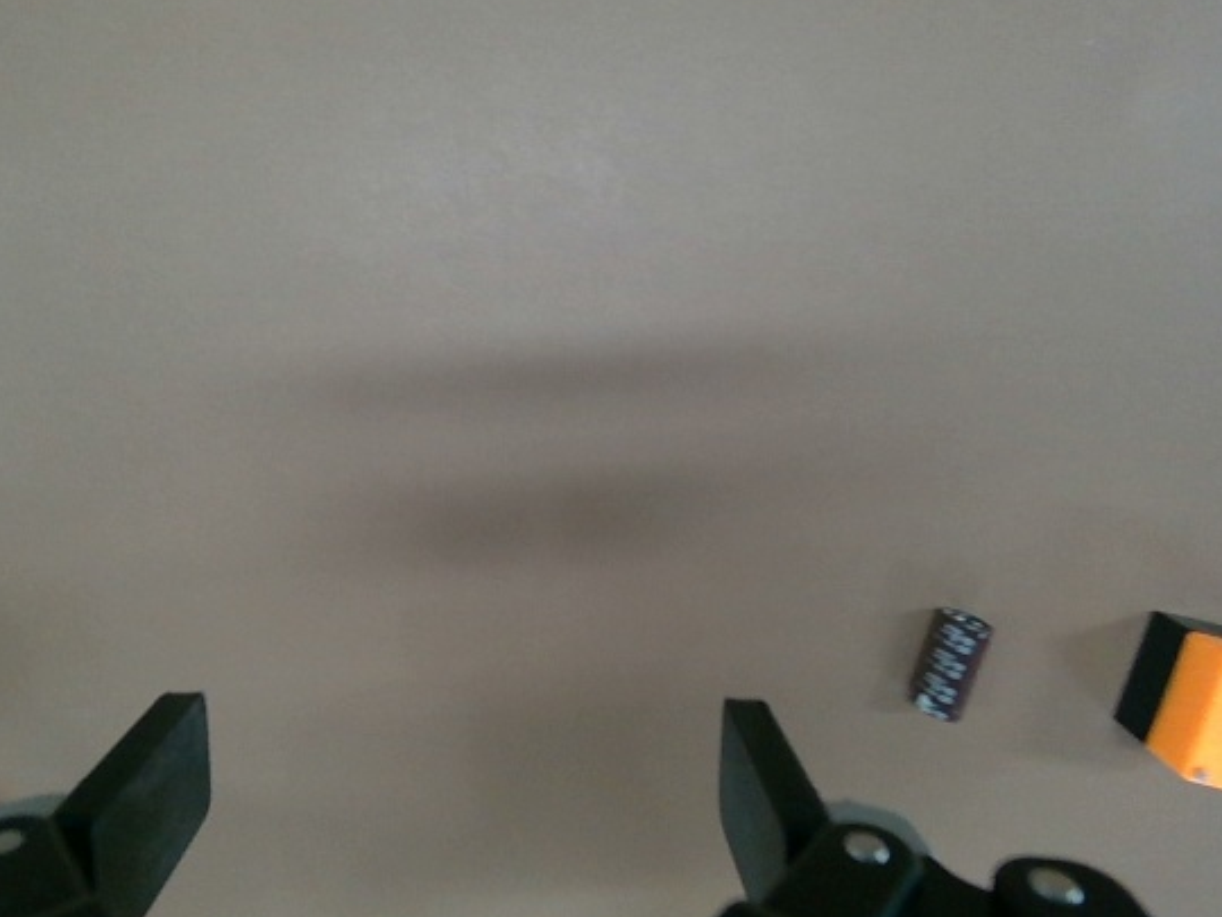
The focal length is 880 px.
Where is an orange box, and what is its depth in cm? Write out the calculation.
Location: (1193, 700)
Edge pixels: (1176, 770), (1211, 624)
Size in the image = sqrt((1211 - 1176)^2 + (770 - 624)^2) = 150 px
Real size ≈ 8.6 cm
Depth = focal length * real size / size in the image = 880 * 8.6 / 150 = 50.5 cm
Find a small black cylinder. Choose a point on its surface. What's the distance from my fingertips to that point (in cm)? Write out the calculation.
Where the fingertips would meet: at (473, 721), depth ≈ 16.4 cm
Small black cylinder: at (953, 662), depth ≈ 51.9 cm
Forward = object depth - fingertip depth = 51.9 - 16.4 = 35.5 cm
Right of the fingertips ≈ 26.3 cm
Down from the fingertips ≈ 9.6 cm
Total distance = sqrt(forward^2 + right^2 + down^2) = sqrt(35.5^2 + 26.3^2 + 9.6^2) = 45.2 cm
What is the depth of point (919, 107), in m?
0.49
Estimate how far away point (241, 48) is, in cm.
49.4
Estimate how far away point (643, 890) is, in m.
0.58
